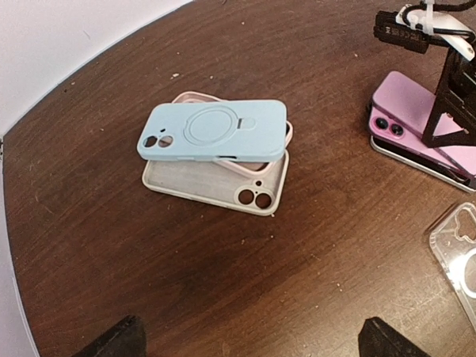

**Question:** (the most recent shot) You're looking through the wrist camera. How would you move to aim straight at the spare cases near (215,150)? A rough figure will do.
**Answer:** 3 centimetres left; 3 centimetres up

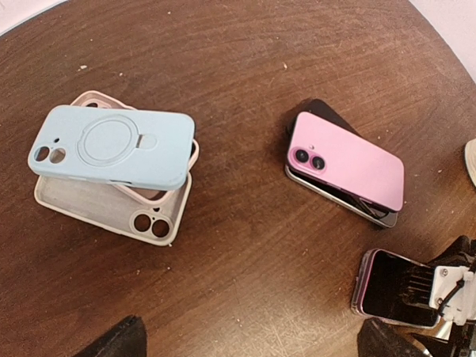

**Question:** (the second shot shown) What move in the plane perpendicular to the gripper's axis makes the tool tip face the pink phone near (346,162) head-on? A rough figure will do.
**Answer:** 10 centimetres right; 1 centimetre up

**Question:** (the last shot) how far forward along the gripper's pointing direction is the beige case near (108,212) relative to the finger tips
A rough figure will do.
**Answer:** 13 centimetres

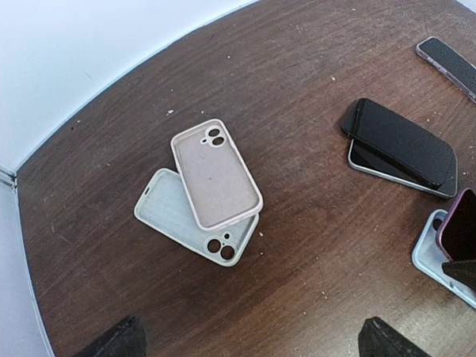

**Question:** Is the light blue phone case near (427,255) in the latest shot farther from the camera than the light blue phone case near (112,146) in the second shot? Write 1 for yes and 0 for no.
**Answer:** 1

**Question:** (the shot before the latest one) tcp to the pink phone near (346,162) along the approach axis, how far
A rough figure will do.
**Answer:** 19 centimetres

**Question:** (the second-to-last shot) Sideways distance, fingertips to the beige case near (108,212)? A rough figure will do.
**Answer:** 13 centimetres left

